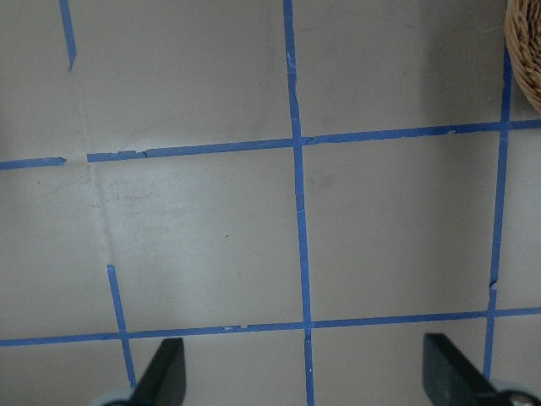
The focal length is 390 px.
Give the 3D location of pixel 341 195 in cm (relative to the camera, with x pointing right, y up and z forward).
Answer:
(8.3, 1.0, 47.1)

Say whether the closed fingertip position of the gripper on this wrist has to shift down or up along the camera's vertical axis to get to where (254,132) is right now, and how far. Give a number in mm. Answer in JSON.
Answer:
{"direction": "up", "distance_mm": 141}

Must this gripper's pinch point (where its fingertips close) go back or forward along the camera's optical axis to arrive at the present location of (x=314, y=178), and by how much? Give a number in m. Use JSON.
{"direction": "forward", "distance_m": 0.305}

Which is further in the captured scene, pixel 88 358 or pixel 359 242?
pixel 88 358

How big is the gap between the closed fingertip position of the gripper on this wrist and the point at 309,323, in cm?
37.0

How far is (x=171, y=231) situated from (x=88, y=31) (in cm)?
24.2

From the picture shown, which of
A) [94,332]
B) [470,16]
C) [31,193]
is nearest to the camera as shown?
[470,16]

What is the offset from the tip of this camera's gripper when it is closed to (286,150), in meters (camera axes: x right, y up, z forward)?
(0.005, 0.121, 0.297)

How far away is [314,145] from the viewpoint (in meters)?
0.456

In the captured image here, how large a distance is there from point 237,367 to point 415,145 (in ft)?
1.209

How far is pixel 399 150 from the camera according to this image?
45.6cm

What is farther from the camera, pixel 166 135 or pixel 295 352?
pixel 295 352

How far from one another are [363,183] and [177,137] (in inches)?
8.81

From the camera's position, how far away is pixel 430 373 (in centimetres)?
13.9

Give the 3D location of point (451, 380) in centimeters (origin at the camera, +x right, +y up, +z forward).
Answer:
(5.6, -5.5, 12.2)

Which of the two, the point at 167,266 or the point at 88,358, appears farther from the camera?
the point at 88,358

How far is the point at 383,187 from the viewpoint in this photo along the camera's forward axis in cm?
46.7

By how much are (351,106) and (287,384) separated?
14.83 inches

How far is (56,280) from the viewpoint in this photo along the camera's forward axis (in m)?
0.504

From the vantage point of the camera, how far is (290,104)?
445 mm

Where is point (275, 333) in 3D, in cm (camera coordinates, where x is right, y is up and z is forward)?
(0.5, -17.1, 52.0)

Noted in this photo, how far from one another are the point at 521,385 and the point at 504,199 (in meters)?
0.271

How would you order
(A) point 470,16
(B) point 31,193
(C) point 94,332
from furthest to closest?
(C) point 94,332 → (B) point 31,193 → (A) point 470,16

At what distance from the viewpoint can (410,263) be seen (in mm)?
491

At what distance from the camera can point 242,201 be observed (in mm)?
475

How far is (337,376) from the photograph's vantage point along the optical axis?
53.5 centimetres

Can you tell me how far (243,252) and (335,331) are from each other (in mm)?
163
